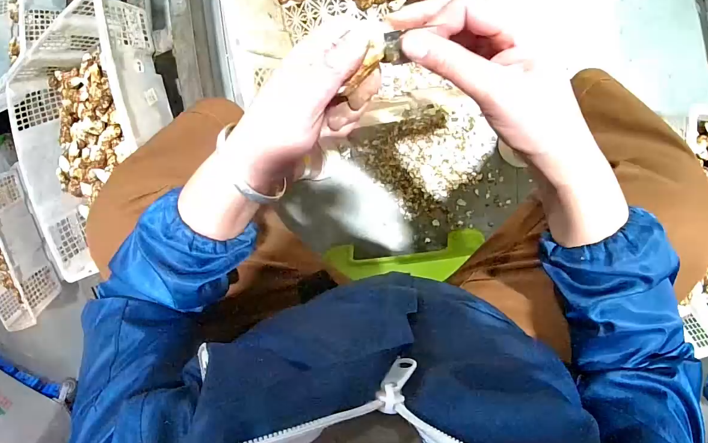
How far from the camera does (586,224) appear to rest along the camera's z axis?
0.206m

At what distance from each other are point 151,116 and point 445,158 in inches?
22.52

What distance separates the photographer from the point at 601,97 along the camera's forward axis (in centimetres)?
38.4

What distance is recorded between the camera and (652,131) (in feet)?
0.977

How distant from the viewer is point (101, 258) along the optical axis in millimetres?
349

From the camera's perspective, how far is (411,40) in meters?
0.198

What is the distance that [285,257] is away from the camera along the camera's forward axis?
0.431 m

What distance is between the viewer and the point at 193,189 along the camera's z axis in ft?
0.840

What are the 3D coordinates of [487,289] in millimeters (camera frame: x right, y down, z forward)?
(146, 73, 381)

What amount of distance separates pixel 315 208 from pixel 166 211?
0.587 metres

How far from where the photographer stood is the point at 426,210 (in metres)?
0.795

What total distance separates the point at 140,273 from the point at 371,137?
1.908 feet

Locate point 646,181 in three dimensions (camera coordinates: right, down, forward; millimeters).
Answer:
(250, -46, 247)

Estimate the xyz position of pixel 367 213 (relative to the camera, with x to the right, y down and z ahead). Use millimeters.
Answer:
(30, -17, 833)

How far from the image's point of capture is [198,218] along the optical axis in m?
0.258
